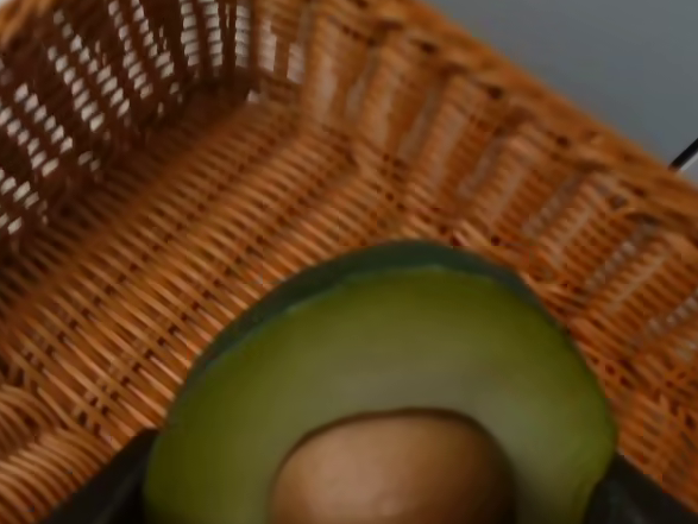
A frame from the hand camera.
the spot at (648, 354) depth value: 0.284 metres
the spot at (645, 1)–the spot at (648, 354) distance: 0.149 metres
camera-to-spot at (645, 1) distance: 0.311 metres
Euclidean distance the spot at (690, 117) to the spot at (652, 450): 0.156 metres
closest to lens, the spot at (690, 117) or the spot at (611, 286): the spot at (611, 286)
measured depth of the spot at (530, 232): 0.283 metres
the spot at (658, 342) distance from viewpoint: 0.279 metres
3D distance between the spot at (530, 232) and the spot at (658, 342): 0.063 metres
